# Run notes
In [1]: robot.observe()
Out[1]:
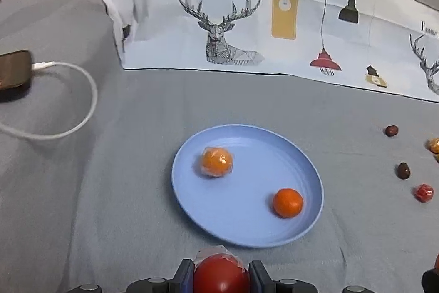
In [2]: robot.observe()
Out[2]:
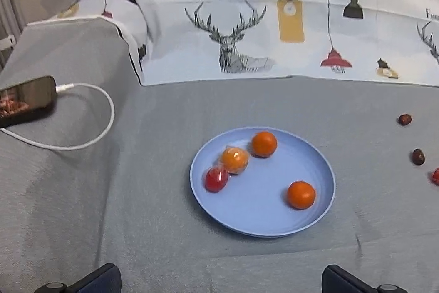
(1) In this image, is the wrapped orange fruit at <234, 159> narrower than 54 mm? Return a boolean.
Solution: True
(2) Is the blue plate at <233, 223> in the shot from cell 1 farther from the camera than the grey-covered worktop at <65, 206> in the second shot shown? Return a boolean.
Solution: True
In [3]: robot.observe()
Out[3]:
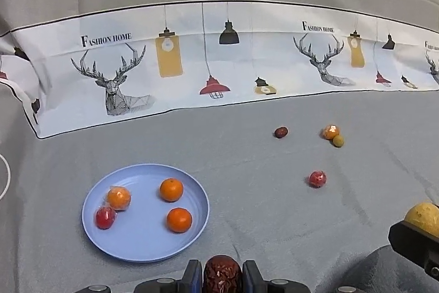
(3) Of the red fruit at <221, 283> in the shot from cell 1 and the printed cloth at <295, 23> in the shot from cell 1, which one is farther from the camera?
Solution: printed cloth
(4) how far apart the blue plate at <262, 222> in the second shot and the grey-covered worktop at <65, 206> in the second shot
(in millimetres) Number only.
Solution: 239
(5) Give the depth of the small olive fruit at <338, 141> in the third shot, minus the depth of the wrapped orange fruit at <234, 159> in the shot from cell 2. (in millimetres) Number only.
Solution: 226
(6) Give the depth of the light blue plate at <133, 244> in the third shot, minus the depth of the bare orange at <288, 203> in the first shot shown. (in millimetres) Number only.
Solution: 62
